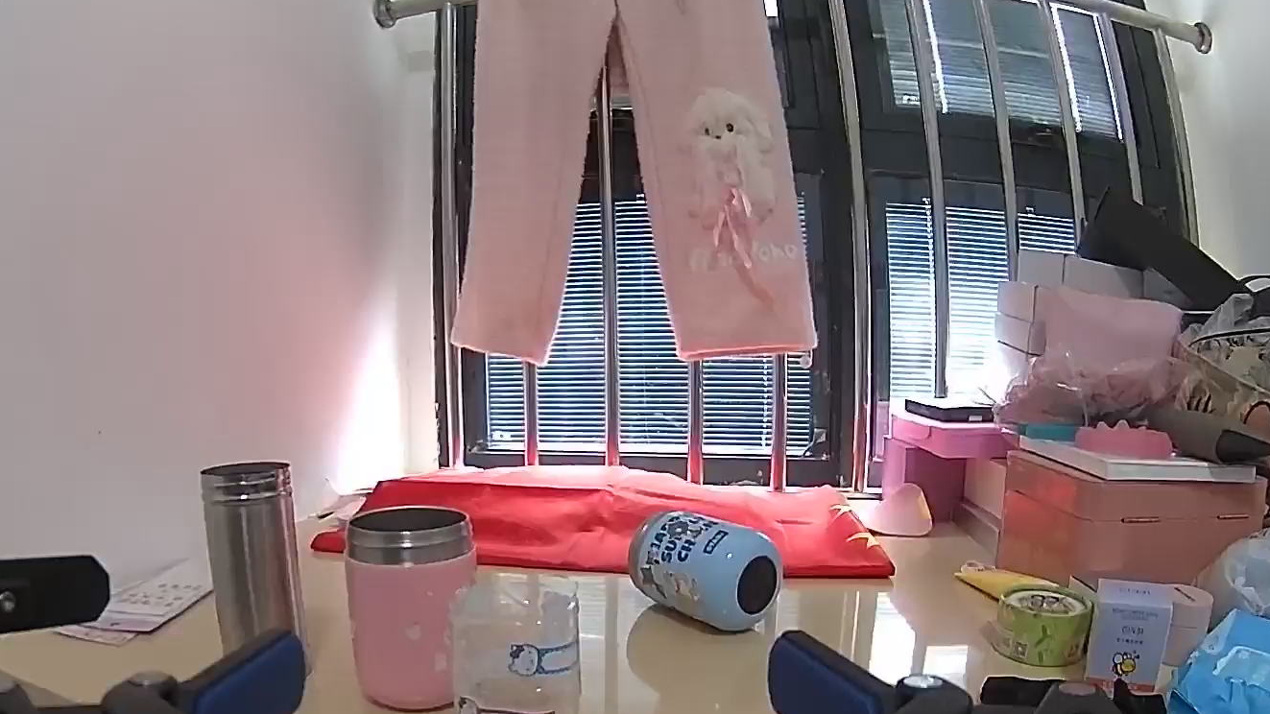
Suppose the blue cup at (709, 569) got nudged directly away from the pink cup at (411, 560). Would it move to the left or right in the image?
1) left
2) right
2)
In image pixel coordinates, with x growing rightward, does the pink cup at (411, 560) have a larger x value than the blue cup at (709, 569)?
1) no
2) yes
1)
